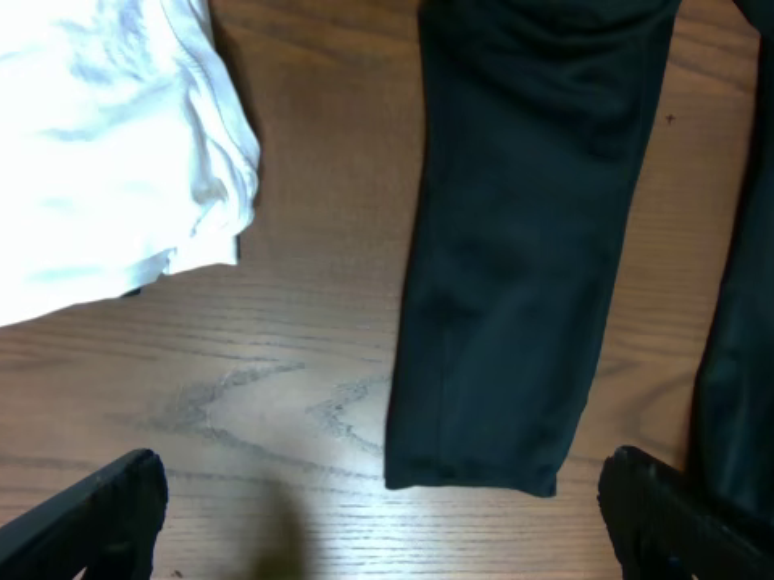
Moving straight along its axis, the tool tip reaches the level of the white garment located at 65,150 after 16.6 cm.
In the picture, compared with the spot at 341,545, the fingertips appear higher.
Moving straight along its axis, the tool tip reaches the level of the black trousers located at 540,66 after 27.1 cm.
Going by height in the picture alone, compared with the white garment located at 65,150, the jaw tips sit lower.
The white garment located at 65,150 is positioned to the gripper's left.
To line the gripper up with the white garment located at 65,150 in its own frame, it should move 14.3 cm to the left and 2.6 cm up.
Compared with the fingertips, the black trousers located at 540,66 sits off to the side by 9.4 cm to the right.
